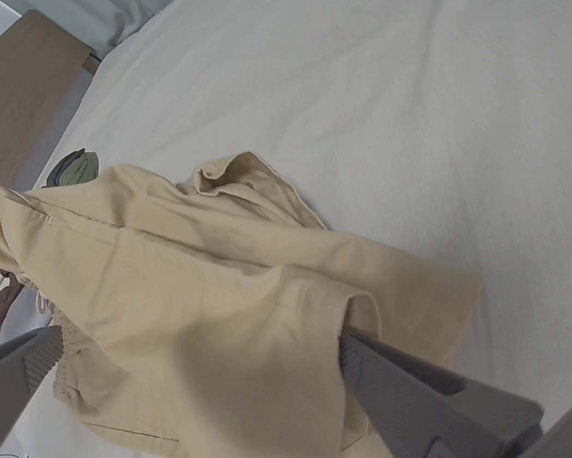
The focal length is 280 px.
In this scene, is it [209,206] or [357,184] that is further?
[357,184]

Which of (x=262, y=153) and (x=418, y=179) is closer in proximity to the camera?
(x=418, y=179)

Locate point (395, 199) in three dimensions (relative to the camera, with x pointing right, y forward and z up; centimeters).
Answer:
(7.2, 18.7, 1.8)

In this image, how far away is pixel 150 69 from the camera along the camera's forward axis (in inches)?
21.54

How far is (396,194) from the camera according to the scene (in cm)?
18.7

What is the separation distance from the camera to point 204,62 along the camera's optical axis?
41.0 centimetres

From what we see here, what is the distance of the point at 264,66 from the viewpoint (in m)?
0.316

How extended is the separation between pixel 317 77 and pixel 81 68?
4.475 ft

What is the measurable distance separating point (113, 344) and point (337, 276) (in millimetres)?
163

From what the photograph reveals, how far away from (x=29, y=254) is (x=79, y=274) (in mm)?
60

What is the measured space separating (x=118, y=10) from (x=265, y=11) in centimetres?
101.5

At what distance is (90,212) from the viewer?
0.195 m

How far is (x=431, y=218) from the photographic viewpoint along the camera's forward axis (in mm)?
172

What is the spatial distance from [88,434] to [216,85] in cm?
46.2

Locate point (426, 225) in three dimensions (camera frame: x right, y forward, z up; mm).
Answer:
(85, 172, 0)

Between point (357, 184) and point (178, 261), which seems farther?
point (357, 184)

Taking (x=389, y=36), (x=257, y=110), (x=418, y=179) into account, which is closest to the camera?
(x=418, y=179)

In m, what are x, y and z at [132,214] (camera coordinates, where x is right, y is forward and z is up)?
(-0.118, 0.196, 0.009)

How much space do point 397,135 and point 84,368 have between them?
1.198 feet

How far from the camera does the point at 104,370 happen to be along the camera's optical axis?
0.230m

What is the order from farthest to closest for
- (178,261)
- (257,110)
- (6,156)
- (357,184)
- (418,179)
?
(6,156)
(257,110)
(357,184)
(418,179)
(178,261)

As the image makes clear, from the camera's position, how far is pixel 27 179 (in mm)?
734

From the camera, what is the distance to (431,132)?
188 millimetres
